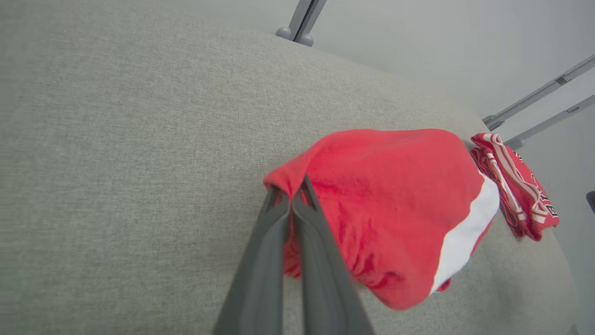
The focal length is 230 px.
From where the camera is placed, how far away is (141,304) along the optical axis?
0.430 feet

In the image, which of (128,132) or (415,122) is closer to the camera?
(128,132)

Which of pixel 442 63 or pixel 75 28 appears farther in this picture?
pixel 442 63

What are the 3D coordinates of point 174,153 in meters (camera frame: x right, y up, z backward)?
(-0.097, 0.005, -0.180)

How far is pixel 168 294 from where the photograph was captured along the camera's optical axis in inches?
5.45

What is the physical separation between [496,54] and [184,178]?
3.331 ft

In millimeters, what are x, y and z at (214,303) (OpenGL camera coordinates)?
(-54, -94, -146)

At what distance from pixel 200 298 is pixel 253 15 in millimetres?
622

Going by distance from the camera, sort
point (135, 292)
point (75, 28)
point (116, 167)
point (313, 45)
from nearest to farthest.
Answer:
point (135, 292), point (116, 167), point (75, 28), point (313, 45)

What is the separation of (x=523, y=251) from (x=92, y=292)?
50.0 cm

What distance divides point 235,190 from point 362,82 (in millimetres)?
284

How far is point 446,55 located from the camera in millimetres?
727

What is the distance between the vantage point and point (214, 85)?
233 millimetres

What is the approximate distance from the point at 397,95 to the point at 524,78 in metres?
0.87

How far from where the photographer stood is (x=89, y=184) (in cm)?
14.8

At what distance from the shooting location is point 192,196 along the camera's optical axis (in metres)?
0.17

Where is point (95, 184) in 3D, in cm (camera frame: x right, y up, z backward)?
(-13.6, -1.7, -14.9)

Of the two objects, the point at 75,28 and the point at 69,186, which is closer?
the point at 69,186

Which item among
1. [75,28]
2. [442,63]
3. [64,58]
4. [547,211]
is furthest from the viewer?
[442,63]

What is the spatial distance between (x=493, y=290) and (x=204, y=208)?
336 mm

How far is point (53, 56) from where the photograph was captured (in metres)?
0.18

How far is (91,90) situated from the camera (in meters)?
0.18

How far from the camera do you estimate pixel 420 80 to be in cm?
81.1
